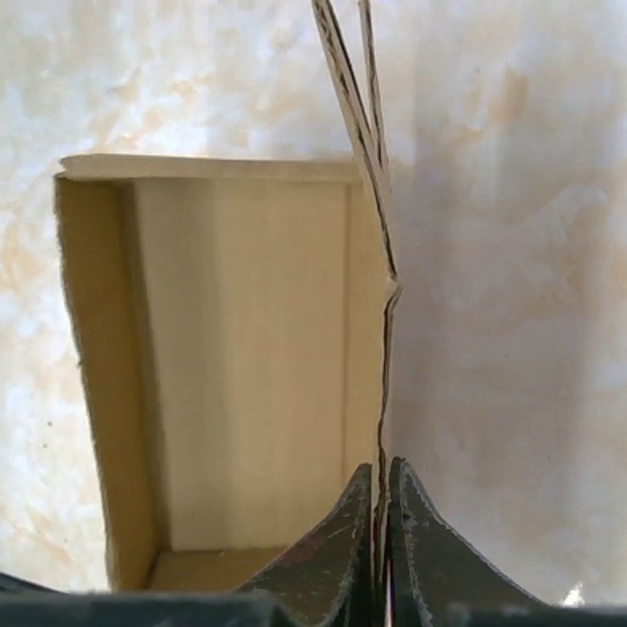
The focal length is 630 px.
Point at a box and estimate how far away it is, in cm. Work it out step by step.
Pixel: (223, 280)
Edge pixels: (82, 372), (381, 372)
Span in the image = 381 - 82 = 299 px
Actual span ≈ 11.6 cm
Distance = focal length · actual span / span in the image = 630 · 11.6 / 299 = 24.4 cm
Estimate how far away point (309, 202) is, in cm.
25.1
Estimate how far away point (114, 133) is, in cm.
34.2
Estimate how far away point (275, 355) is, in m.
0.27
